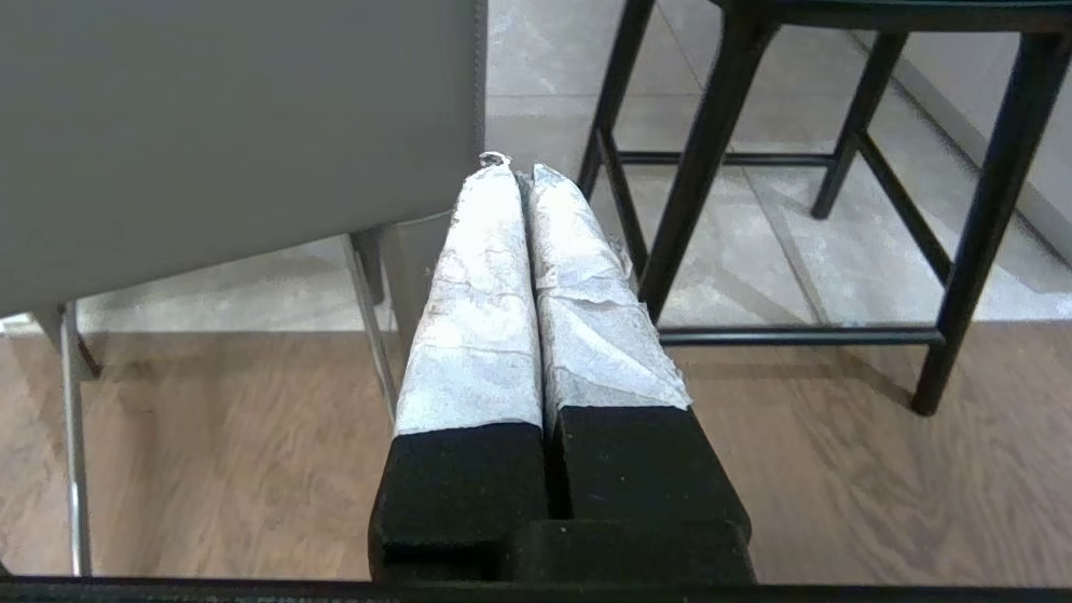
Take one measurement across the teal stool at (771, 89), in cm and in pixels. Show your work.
Actual size: about 46.9 cm
Opposite edges: (607, 70), (1046, 122)
Size in pixels = sqrt((1046 - 607)^2 + (122 - 70)^2) = 442 px
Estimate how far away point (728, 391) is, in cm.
89.8
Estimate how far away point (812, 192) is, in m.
1.190
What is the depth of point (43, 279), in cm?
30.4
